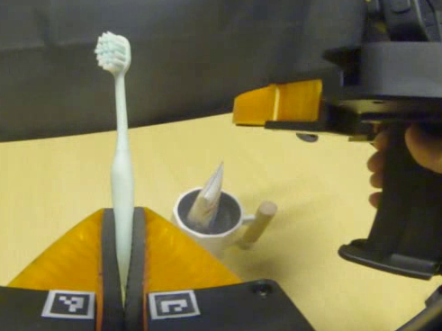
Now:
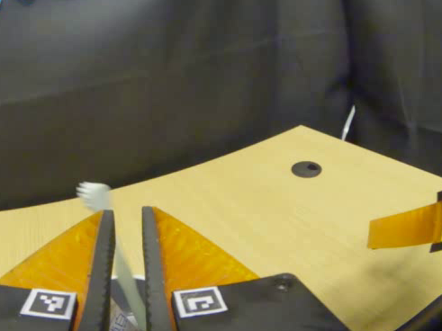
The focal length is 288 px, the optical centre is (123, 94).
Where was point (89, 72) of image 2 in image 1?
[157, 27]
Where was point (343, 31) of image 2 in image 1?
[362, 30]
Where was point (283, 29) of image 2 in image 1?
[313, 17]
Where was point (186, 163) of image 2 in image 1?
[213, 111]
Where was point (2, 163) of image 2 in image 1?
[68, 94]
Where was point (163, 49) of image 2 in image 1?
[218, 18]
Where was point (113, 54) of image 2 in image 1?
[180, 15]
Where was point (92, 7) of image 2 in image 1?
out of view
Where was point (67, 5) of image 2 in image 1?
out of view
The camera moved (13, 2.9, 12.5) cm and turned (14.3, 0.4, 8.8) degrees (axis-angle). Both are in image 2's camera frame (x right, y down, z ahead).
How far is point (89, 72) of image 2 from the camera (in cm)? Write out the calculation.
In image 1: (157, 27)
Lens distortion: too large to triangulate
Depth by eye ≈ 57.9 cm
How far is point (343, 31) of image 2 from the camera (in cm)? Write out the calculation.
In image 1: (362, 30)
Lens distortion: too large to triangulate
Depth by eye ≈ 71.5 cm
